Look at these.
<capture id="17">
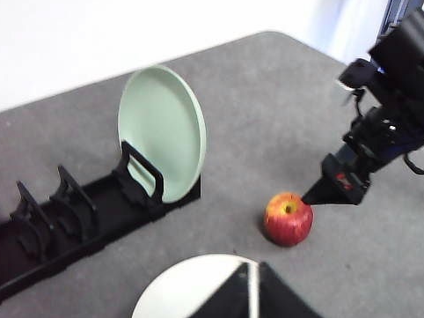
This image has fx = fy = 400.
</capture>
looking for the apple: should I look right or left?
Right

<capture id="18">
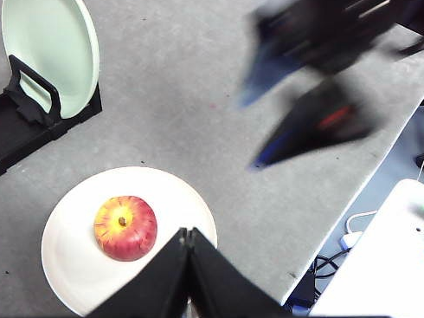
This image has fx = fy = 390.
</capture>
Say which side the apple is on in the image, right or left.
Left

